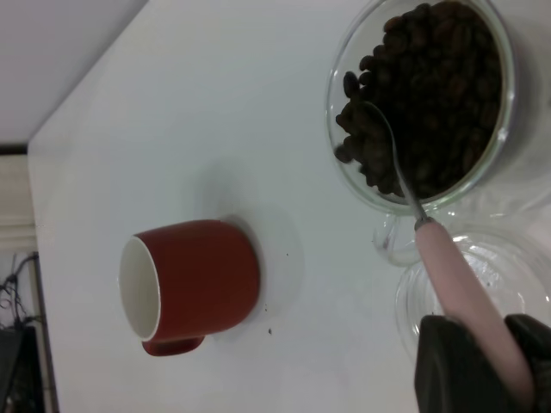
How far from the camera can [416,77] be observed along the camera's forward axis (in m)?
0.210

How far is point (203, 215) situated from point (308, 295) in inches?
5.83

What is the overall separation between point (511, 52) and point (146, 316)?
1.065 feet

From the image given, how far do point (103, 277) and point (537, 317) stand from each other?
22.28 inches

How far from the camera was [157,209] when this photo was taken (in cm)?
55.1

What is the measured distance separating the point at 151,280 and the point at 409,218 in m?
0.213

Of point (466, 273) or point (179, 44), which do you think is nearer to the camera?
point (466, 273)

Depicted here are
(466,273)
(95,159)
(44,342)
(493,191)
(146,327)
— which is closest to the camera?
(466,273)

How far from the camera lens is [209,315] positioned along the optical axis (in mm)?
388

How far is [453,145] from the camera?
0.197m

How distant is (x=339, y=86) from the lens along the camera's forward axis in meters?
0.227

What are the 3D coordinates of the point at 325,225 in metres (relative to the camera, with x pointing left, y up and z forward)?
(-0.037, -0.010, 0.352)

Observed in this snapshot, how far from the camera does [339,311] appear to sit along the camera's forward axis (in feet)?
1.139

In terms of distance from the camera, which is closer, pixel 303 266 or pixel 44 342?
pixel 303 266

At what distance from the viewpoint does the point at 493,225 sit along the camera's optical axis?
0.854ft

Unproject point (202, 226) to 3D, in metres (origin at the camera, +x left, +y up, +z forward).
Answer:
(0.053, -0.012, 0.408)

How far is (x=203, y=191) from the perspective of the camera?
1.551ft

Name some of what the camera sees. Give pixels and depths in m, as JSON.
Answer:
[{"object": "beans", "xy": [430, 95], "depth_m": 0.204}, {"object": "spoon", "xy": [456, 279], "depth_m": 0.133}, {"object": "red cup", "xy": [194, 279], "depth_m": 0.374}]
